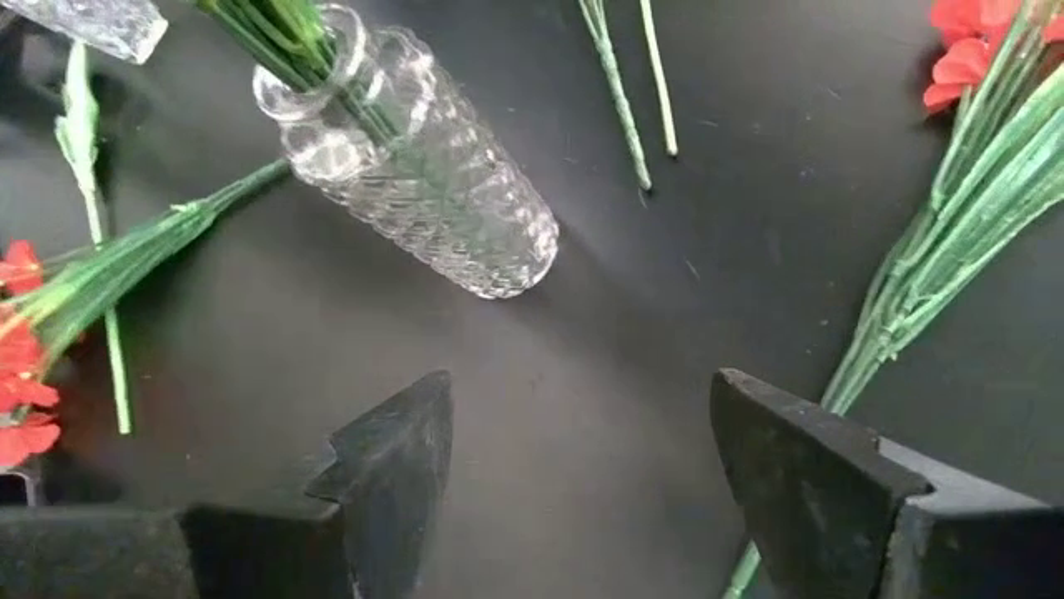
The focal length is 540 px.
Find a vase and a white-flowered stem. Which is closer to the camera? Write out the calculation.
Vase: pixel (389, 143), depth: about 14.4 cm
White-flowered stem: pixel (75, 125), depth: about 38.4 cm
Compare the depths: 14.4 < 38.4
Closer: vase
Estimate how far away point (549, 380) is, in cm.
23.1
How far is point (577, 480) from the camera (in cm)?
21.5
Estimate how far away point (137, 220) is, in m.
0.357
